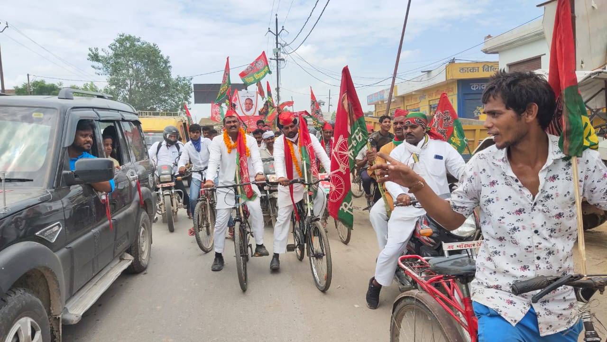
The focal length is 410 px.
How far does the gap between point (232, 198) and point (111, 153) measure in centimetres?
154

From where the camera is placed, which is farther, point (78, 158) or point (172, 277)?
point (172, 277)

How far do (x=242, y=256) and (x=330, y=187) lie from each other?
1.28m

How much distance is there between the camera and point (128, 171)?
486 cm

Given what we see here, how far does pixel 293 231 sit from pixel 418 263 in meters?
2.86

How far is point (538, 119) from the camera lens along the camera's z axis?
1.79m

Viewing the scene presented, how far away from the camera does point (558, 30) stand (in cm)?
175

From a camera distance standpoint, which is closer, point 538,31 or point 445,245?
point 445,245

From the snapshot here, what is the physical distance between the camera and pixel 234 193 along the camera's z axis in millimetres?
5336

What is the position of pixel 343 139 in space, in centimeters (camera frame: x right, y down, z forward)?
(41, -32, 425)

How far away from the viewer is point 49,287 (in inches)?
111

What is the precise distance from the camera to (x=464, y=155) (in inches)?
426

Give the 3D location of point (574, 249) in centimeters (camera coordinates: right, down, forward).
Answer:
(361, 105, 550)

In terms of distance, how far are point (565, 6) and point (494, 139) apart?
60 centimetres

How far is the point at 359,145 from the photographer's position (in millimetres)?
4203

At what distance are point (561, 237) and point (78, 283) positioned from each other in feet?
10.8

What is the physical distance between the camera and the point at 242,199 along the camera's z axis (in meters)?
5.18

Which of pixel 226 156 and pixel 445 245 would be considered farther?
pixel 226 156

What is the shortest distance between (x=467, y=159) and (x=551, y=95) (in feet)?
31.3

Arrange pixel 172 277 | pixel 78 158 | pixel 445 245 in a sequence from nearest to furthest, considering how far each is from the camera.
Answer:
pixel 445 245
pixel 78 158
pixel 172 277

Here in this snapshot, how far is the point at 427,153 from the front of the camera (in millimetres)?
4094

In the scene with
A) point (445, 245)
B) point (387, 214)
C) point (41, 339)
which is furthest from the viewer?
point (387, 214)

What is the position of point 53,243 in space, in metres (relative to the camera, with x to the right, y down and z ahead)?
(-1.71, 0.49, 2.82)
